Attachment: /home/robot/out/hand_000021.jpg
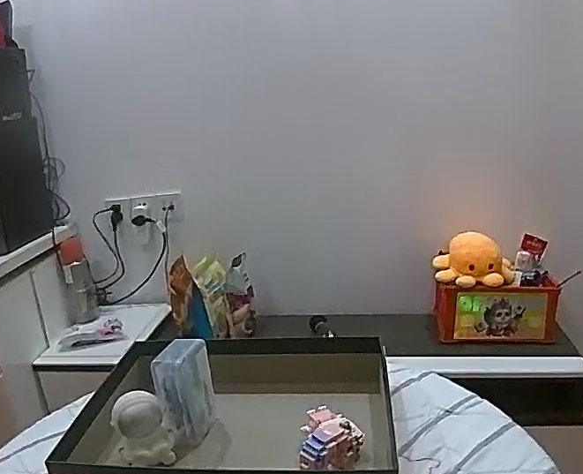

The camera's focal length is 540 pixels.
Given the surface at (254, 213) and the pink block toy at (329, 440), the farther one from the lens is the surface at (254, 213).
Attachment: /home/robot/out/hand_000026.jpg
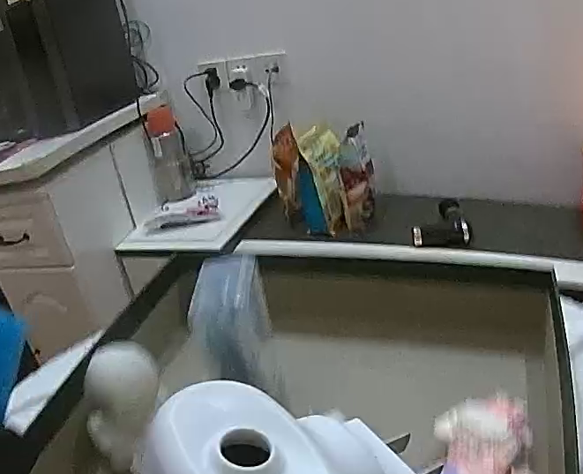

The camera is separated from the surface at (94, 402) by twenty-eight centimetres.
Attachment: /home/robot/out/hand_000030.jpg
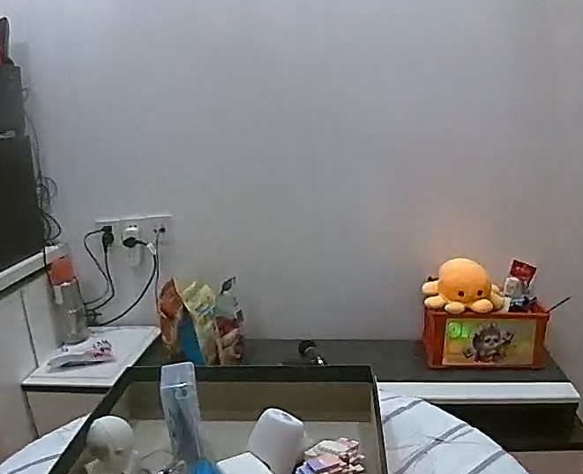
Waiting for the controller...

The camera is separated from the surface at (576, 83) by one hundred thirty-nine centimetres.
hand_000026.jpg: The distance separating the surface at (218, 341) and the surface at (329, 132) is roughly one hundred four centimetres.
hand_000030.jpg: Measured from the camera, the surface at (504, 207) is one hundred forty-seven centimetres away.
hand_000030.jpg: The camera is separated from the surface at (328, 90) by one hundred forty-seven centimetres.
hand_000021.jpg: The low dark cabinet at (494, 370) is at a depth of one hundred twenty centimetres.
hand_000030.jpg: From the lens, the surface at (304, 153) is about one hundred fifty-one centimetres away.
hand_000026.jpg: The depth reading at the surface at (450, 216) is one hundred seventeen centimetres.
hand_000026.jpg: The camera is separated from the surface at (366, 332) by thirty-eight centimetres.
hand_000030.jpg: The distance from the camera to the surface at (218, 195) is one hundred fifty-five centimetres.
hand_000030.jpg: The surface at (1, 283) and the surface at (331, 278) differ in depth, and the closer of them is the surface at (1, 283).
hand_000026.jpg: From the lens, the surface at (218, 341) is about twenty-eight centimetres away.
